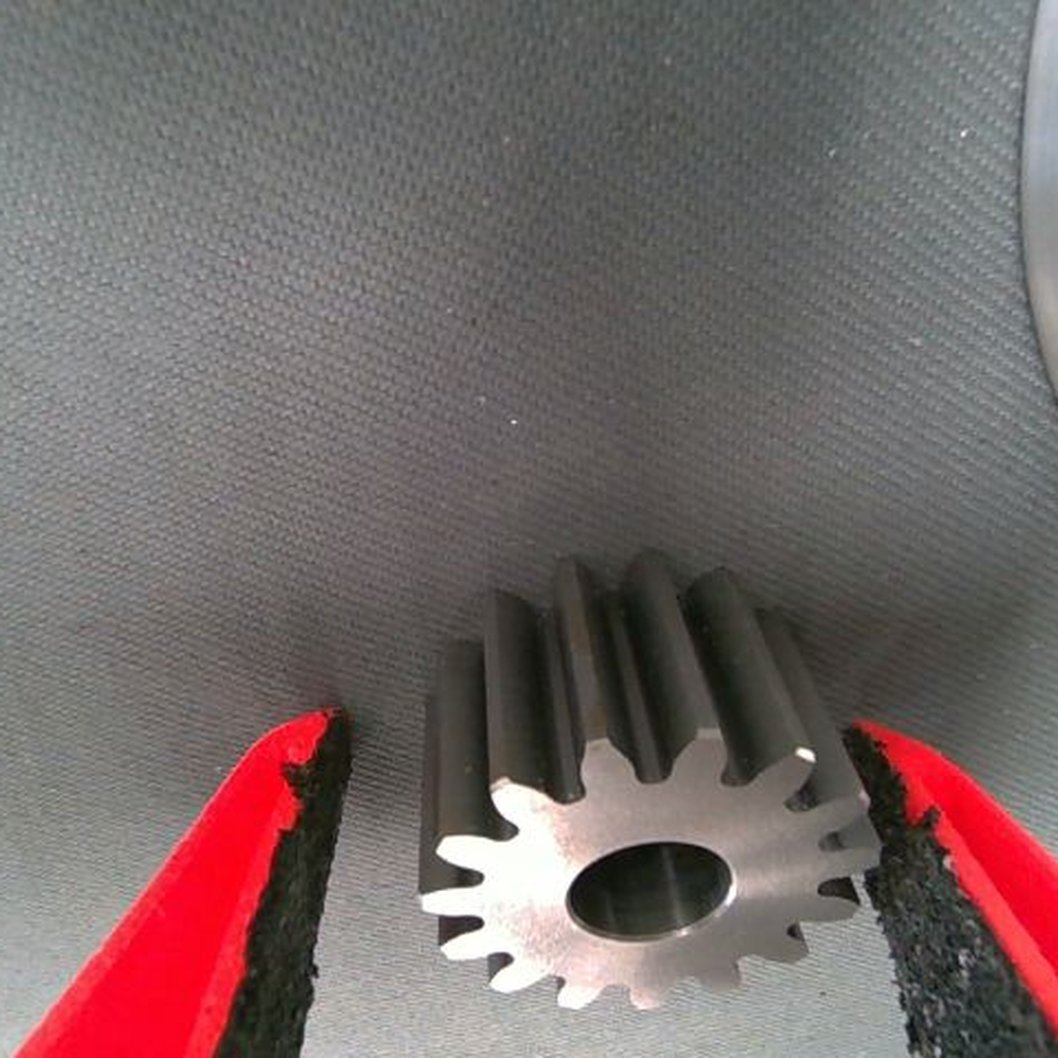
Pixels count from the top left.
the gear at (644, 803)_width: 4 cm
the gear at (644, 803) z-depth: 7 cm
